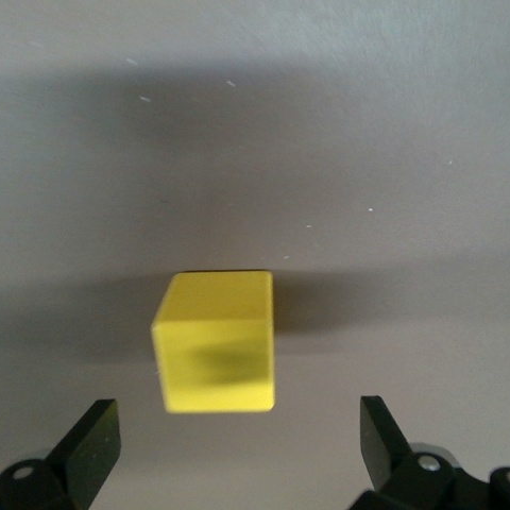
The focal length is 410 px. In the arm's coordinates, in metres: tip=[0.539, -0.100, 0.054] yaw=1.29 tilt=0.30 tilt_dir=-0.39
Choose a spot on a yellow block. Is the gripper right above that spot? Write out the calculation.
Yellow block: at (217, 342)
Where the gripper would land: (244, 365)
Gap right in the image ≈ -0.012 m
Gap up in the image ≈ 0.012 m
Image right, in the arm's axes = (cos(yaw), sin(yaw)) = (cos(1.29), sin(1.29)) = (0.277, 0.961)
Image up, in the arm's axes = (-sin(yaw), cos(yaw)) = (-0.961, 0.277)
Move = gap right × image right + gap up × image up = -0.012 × (0.277, 0.961) + 0.012 × (-0.961, 0.277) = (-0.015, -0.008) m
Goal = tip + move = (0.539, -0.100) + (-0.015, -0.008) = (0.524, -0.108) m
Distance to move = √((-0.015)² + (-0.008)²) = 0.017 m
Lined up (within 0.02 m)? 0.017 < 0.02, so yes
